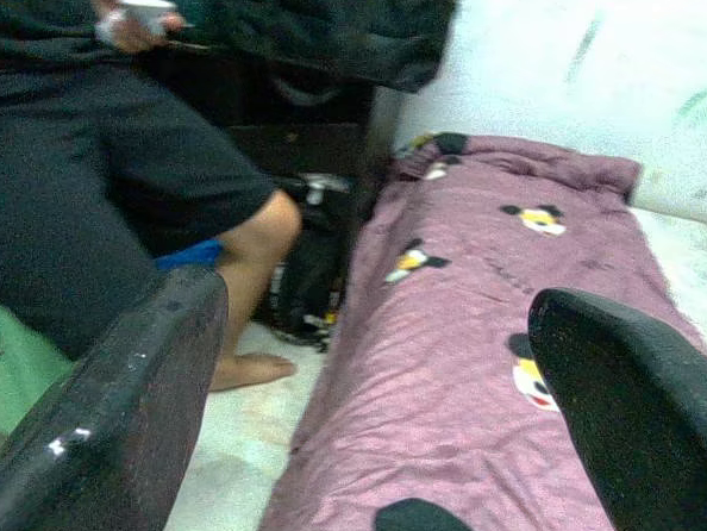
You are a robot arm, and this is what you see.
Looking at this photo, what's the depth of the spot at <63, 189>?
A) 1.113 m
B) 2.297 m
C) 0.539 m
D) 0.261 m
C
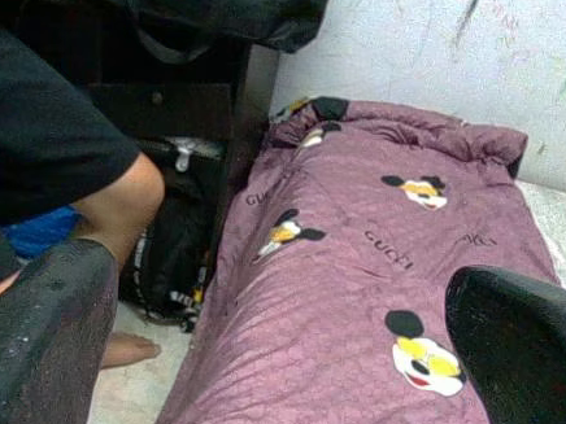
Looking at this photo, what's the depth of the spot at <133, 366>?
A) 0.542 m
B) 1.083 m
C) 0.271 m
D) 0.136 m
B
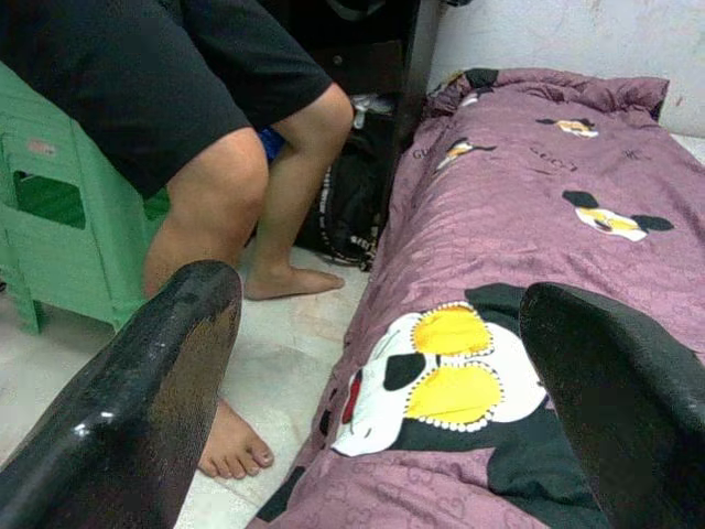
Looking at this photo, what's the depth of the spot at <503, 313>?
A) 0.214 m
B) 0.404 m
B
